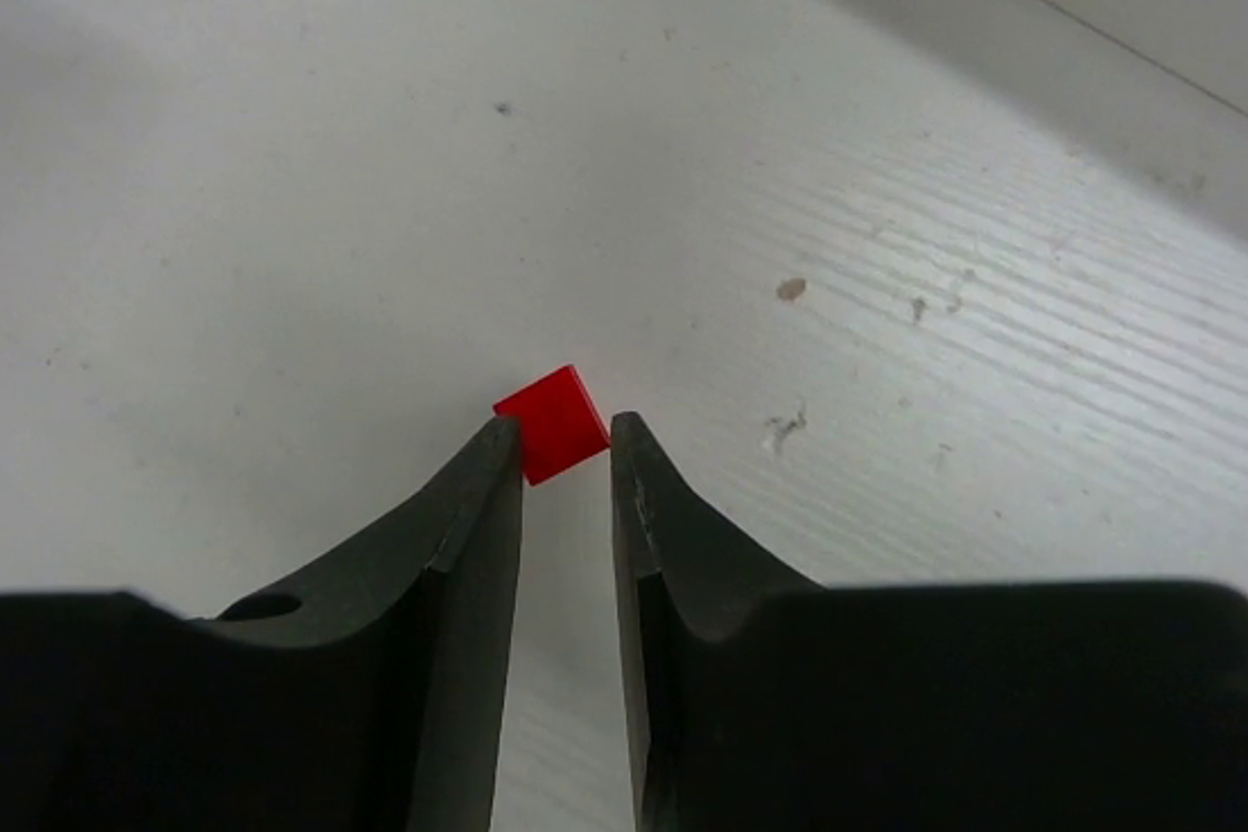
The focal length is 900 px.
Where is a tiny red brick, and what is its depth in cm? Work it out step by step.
Pixel: (555, 412)
Edges: (532, 385), (571, 464)
Span in pixels = sqrt((571 - 532)^2 + (464 - 385)^2) = 88 px
Actual span ≈ 1.7 cm
Depth = focal length * actual span / span in pixels = 900 * 1.7 / 88 = 17.4 cm
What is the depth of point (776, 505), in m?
0.174
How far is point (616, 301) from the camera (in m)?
0.182
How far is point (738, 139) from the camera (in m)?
0.181
